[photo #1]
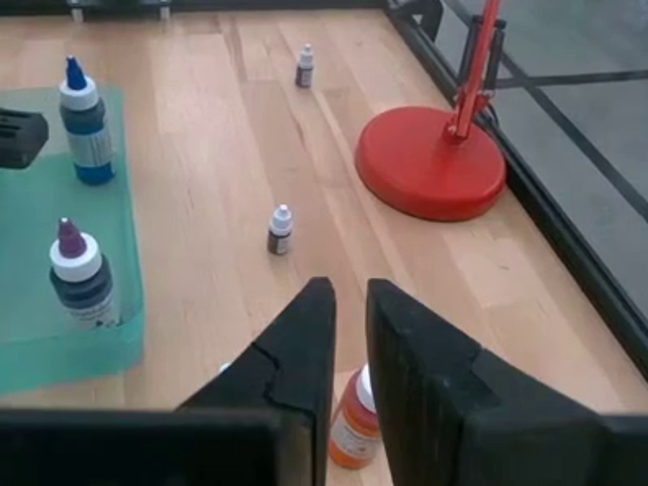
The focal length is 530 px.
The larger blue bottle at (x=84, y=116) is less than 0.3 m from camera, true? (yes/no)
no
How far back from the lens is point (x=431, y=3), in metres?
It's about 0.730 m away.
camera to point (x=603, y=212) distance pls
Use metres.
About 2.023 m from the camera.
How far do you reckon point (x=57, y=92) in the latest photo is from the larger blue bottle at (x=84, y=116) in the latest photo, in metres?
Best guess: 0.066 m.
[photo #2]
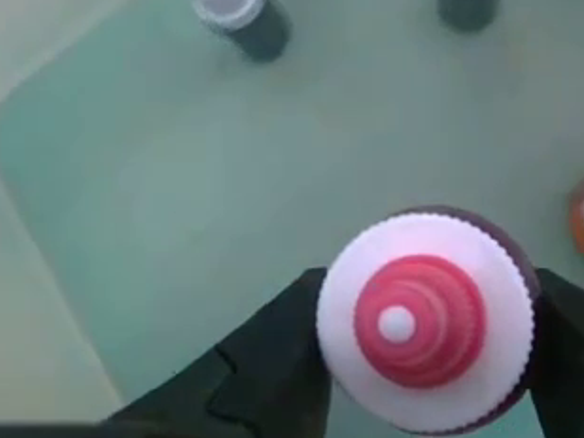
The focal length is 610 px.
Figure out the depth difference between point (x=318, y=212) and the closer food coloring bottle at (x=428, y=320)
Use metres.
Something like 0.112 m.
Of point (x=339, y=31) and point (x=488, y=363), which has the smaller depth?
Point (x=488, y=363) is in front.
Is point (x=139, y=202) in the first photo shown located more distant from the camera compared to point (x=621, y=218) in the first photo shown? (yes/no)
no
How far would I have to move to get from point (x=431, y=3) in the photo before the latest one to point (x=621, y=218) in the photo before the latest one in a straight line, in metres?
Estimated: 1.615 m.
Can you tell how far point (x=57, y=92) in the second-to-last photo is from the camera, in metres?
About 0.449 m from the camera.
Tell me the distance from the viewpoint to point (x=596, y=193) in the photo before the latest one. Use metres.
Around 2.090 m.
